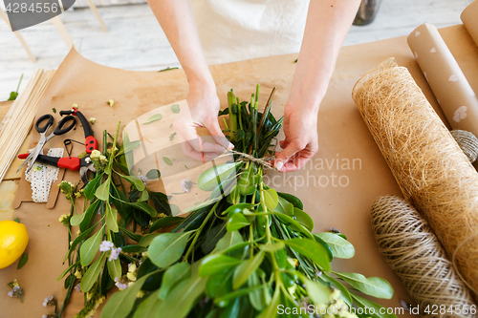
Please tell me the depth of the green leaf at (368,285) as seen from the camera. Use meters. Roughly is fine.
That's 0.43 m.
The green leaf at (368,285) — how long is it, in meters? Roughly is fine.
It's 0.09 m long.
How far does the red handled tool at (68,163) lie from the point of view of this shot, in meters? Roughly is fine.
0.56 m.
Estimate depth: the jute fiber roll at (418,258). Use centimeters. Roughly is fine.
Close to 45 cm.
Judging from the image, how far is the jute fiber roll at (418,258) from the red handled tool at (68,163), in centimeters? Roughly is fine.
I'd say 60 cm.
